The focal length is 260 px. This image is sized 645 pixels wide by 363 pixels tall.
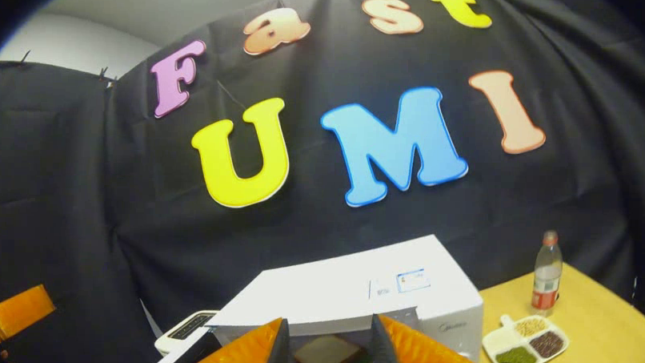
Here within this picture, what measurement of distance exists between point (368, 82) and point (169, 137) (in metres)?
0.666

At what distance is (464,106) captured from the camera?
61.5 cm

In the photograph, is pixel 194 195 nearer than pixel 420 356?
No

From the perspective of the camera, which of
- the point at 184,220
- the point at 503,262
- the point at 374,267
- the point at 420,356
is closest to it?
the point at 420,356

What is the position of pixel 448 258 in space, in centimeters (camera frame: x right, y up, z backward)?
(22.0, -14.5, -38.5)

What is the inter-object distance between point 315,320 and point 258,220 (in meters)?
0.451

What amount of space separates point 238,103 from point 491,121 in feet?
2.442

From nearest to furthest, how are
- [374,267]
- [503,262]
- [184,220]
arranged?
1. [374,267]
2. [503,262]
3. [184,220]

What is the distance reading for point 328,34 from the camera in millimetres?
701

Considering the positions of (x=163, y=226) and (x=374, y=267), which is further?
(x=163, y=226)

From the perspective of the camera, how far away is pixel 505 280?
54.9 cm

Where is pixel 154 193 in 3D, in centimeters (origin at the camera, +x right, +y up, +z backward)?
(-57.1, -2.8, -73.8)

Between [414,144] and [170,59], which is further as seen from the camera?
[170,59]

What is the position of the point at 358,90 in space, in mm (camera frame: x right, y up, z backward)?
(98, 294, -675)

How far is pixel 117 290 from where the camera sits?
552 millimetres

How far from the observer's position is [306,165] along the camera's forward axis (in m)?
0.690

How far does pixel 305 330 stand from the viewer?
290 millimetres

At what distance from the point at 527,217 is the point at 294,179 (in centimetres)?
68.8

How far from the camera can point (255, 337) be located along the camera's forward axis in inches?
4.39

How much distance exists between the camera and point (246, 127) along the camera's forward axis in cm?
71.7

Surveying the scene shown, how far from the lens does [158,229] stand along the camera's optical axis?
0.717 meters

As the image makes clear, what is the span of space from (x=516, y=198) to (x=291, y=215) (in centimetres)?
64.4

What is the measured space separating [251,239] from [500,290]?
2.387ft
